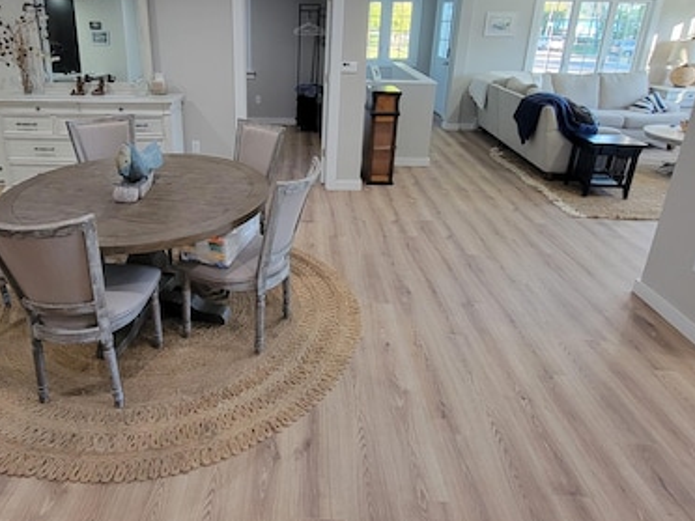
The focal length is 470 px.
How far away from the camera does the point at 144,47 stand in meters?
3.79

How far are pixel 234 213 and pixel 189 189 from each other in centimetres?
40

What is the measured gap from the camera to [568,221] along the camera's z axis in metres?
4.26

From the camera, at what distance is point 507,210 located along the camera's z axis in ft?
14.4

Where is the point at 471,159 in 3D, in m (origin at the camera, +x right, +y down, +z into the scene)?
(1.43, -1.25, 5.81)

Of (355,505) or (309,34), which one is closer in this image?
(355,505)

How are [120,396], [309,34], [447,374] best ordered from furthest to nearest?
[309,34], [447,374], [120,396]

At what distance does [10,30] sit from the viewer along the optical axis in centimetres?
358

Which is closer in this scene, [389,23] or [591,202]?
[591,202]

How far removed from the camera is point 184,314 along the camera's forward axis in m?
2.38

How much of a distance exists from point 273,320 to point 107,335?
3.19ft

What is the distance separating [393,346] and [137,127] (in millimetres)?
2855

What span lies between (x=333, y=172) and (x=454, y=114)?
342 centimetres

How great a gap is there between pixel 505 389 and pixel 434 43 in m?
6.90

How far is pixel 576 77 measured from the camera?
629 cm

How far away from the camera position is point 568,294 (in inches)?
125

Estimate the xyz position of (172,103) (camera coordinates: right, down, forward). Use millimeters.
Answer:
(-1536, -1379, 3816)

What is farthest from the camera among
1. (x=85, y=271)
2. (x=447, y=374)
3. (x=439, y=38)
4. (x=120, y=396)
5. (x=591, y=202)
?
(x=439, y=38)

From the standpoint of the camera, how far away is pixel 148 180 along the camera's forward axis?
2.23 metres

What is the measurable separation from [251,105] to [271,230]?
17.5 ft

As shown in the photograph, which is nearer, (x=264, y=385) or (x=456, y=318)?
(x=264, y=385)

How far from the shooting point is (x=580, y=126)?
4757 millimetres

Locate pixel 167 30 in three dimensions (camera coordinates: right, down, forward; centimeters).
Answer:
(-161, -205, 378)
